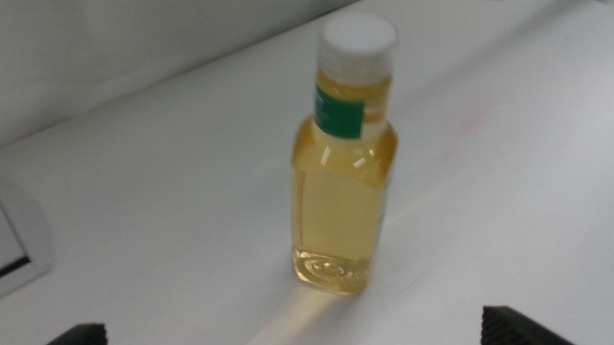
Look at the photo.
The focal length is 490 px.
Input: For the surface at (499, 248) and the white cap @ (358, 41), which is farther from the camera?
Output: The surface at (499, 248).
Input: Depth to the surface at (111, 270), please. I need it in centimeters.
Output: 37.3 centimeters.
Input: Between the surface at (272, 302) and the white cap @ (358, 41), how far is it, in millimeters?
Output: 213 millimeters.
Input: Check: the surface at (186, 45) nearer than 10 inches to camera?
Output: No.
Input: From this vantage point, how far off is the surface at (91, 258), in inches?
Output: 15.0 inches.
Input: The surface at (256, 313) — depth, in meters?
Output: 0.347 meters.
